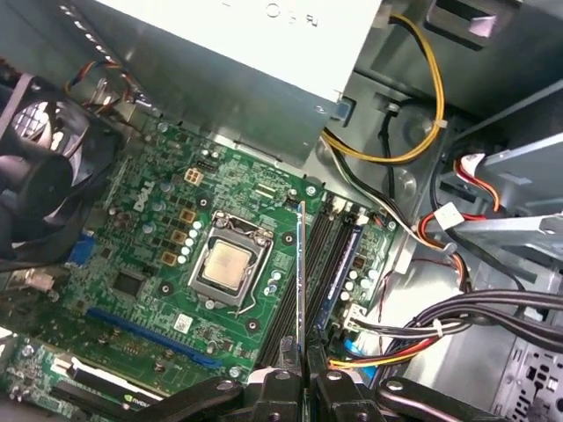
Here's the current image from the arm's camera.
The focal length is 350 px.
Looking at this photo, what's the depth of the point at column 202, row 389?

It's 92 millimetres away.

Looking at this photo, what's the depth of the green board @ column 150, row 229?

It's 272 millimetres away.

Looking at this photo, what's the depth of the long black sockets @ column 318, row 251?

It's 281 millimetres away.

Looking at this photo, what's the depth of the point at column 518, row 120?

It's 215 millimetres away.

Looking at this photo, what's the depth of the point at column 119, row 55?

It's 201 millimetres away.

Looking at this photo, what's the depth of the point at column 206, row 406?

It's 86 millimetres away.

